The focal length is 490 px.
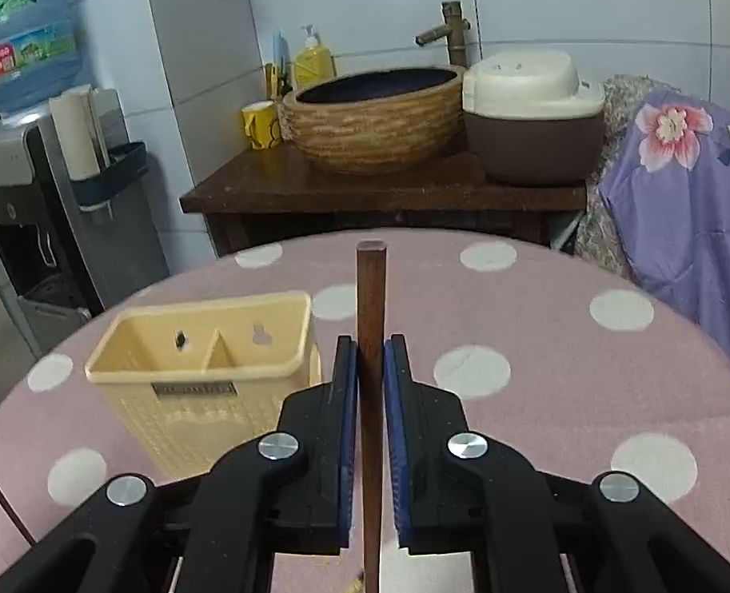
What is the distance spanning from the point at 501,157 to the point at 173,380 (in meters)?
0.619

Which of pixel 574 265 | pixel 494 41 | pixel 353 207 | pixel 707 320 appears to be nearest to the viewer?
pixel 574 265

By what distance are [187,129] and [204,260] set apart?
319 millimetres

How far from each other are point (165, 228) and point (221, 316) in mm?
908

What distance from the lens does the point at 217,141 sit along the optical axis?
1074 millimetres

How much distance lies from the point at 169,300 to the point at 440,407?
60.1 centimetres

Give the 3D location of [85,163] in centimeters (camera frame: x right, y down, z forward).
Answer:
(-53.4, -23.6, 80.4)

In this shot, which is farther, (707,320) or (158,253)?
(158,253)

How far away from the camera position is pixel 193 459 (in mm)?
313

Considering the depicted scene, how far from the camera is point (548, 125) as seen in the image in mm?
648

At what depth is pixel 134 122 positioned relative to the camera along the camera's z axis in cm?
96.7

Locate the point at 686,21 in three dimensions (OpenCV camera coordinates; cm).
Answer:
(76.6, -61.6, 83.6)

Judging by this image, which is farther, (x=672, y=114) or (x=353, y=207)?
(x=353, y=207)

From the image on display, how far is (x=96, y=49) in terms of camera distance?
0.882m

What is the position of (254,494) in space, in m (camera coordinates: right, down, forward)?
(-0.016, 0.030, 0.068)

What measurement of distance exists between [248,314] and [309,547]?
0.260 metres

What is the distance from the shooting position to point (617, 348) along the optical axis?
0.427 metres

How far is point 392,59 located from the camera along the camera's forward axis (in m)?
1.116

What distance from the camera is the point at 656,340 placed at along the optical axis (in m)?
0.421

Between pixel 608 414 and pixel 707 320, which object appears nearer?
pixel 608 414

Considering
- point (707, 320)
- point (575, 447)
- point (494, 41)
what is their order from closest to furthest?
point (575, 447) < point (707, 320) < point (494, 41)

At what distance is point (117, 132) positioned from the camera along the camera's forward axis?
3.148ft

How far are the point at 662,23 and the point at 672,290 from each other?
69.5 cm
